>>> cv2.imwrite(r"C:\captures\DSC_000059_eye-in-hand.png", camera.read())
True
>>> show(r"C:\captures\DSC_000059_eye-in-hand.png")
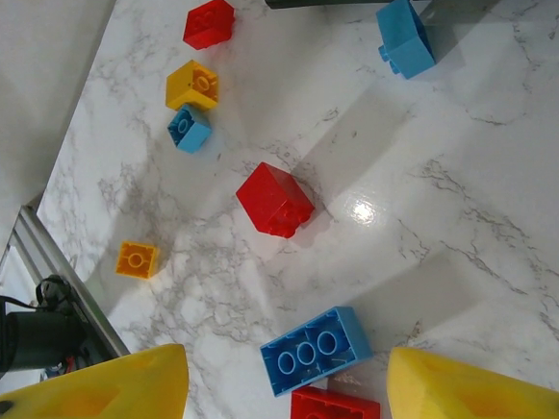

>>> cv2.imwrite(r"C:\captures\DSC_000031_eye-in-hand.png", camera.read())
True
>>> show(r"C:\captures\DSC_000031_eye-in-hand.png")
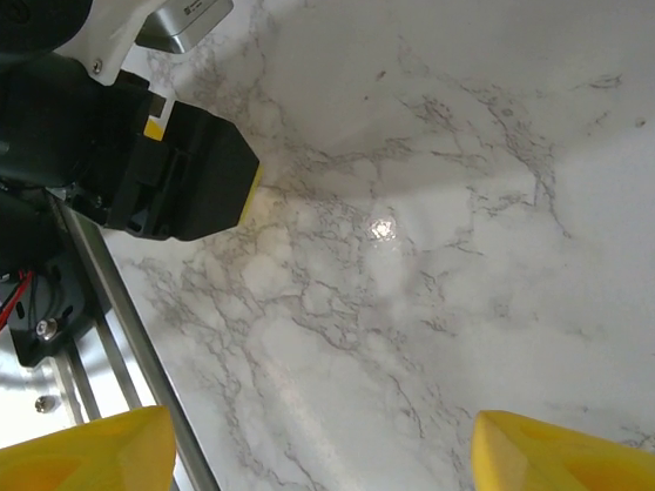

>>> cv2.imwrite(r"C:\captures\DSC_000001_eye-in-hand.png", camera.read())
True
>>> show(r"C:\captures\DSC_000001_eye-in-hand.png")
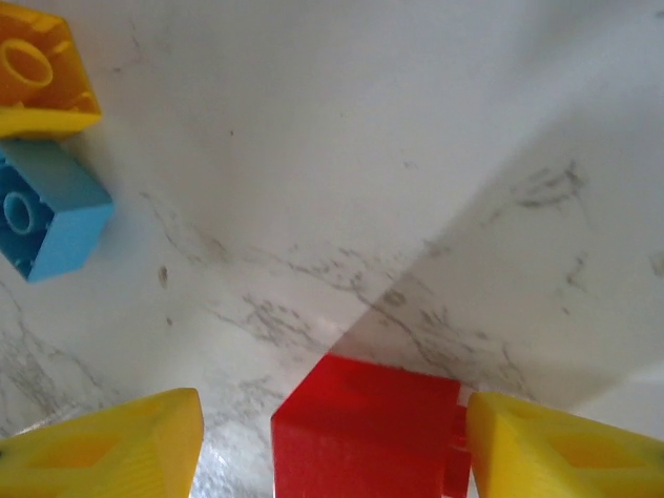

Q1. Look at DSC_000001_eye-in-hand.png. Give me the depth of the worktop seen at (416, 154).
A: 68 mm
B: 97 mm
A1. B

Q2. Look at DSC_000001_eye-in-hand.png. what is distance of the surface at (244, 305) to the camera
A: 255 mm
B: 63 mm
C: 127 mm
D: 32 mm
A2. C

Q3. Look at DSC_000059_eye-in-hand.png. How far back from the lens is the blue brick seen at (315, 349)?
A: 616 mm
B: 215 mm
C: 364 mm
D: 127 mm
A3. B

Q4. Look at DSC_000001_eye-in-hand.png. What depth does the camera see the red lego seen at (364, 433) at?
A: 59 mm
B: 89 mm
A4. B

